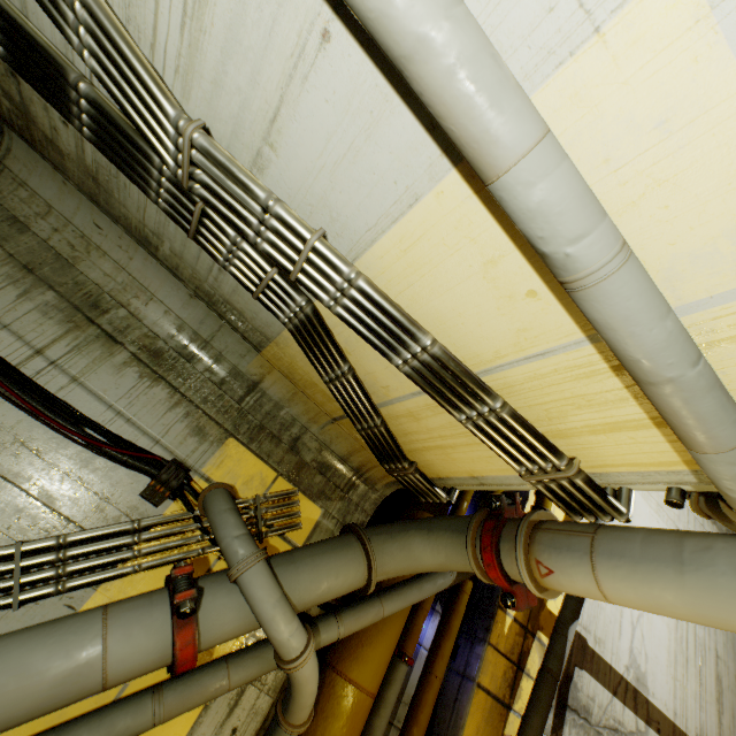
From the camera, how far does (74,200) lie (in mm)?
3309

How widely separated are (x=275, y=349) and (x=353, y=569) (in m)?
2.15

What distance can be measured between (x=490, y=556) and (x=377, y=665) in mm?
1839

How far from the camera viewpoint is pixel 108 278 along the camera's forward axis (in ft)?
11.5

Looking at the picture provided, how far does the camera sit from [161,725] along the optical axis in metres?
2.92

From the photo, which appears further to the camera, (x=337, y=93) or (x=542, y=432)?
(x=542, y=432)

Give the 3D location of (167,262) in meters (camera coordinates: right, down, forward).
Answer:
(-1.83, -0.96, 3.35)

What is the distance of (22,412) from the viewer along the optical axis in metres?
2.95

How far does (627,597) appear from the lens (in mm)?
2305

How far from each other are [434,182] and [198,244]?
186cm

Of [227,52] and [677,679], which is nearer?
[227,52]

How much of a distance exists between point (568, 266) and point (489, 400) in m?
1.10

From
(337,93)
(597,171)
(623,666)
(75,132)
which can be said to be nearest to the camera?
(597,171)

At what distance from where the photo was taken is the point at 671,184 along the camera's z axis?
4.12 feet

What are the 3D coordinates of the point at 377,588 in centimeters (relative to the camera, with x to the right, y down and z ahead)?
(11, 240, 402)

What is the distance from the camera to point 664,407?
1563mm

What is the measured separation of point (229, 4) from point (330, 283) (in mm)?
1293

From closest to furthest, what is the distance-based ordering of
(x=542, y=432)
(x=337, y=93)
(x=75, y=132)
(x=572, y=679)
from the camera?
1. (x=337, y=93)
2. (x=542, y=432)
3. (x=75, y=132)
4. (x=572, y=679)

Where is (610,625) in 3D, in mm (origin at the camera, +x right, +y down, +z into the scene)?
(4147, 4403, 6305)

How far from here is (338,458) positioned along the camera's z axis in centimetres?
425

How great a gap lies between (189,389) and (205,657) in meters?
2.37

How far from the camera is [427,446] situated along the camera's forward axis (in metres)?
3.38

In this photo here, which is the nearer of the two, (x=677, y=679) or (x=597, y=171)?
(x=597, y=171)
